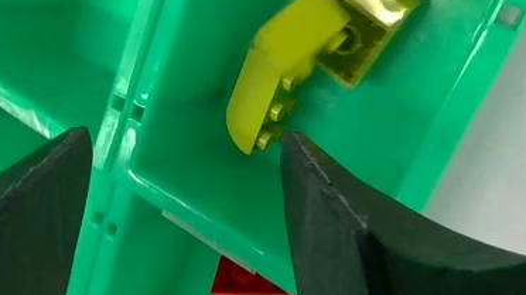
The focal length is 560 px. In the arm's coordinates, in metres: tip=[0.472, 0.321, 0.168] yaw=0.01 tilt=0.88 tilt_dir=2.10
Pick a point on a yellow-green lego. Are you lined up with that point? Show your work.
Yellow-green lego: at (303, 33)
Where the gripper would land if it went straight down: (329, 84)
Offset right in the picture ≈ -0.009 m
Offset up in the picture ≈ 0.023 m
Picture right, in the arm's axes = (cos(yaw), sin(yaw)) = (cos(0.01), sin(0.01)) = (1.000, 0.010)
Picture up, in the arm's axes = (-sin(yaw), cos(yaw)) = (-0.010, 1.000)
Move = offset right × picture right + offset up × picture up = -0.009 × (1.000, 0.010) + 0.023 × (-0.010, 1.000) = (-0.009, 0.023) m
Goal = tip + move = (0.472, 0.321) + (-0.009, 0.023) = (0.463, 0.344) m
Distance to move = √((-0.009)² + 0.023²) = 0.025 m
Lined up (within 0.02 m)? 0.025 ≥ 0.02, so no
